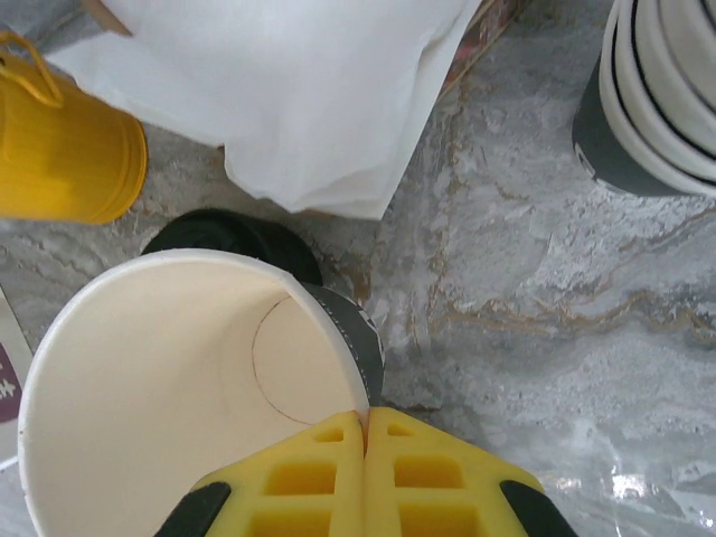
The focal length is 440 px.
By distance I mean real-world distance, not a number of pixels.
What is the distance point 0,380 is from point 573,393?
378mm

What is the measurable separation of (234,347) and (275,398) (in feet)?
0.096

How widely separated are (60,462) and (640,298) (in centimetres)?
25.4

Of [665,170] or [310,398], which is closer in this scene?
[665,170]

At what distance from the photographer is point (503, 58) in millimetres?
238

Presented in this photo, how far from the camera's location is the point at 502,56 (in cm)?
23.9

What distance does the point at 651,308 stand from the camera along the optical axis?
0.226 metres

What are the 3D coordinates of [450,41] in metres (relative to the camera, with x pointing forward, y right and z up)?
(0.182, 0.038, 0.095)

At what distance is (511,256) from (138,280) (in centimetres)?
19.6

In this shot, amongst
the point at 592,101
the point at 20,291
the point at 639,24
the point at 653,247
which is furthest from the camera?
the point at 20,291

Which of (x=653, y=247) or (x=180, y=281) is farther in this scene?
(x=653, y=247)

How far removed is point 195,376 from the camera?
0.151 meters

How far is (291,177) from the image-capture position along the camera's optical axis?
202 millimetres

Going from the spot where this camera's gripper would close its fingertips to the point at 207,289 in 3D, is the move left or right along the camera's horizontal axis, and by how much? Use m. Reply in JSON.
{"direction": "left", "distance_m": 0.045}

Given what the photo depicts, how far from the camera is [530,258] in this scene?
0.240 m

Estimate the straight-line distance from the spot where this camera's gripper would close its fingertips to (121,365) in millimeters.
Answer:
74

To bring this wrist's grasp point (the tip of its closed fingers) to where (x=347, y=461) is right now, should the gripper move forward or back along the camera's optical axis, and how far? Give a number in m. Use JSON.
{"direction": "back", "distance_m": 0.024}

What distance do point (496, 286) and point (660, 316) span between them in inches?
3.30

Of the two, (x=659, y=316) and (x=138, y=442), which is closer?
(x=138, y=442)

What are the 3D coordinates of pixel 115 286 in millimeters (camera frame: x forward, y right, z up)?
(102, -57, -4)

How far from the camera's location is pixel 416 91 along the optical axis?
0.177m

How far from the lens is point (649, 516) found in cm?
23.1

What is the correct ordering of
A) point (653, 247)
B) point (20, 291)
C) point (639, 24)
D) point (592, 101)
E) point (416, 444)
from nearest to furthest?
point (416, 444) < point (639, 24) < point (592, 101) < point (653, 247) < point (20, 291)

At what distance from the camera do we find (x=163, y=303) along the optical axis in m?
0.121

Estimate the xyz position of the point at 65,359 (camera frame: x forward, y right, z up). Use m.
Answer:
(0.106, -0.072, -0.022)

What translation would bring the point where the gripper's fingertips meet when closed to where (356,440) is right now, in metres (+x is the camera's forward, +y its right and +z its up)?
(-0.017, -0.002, 0.005)

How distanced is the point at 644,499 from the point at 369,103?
248 mm
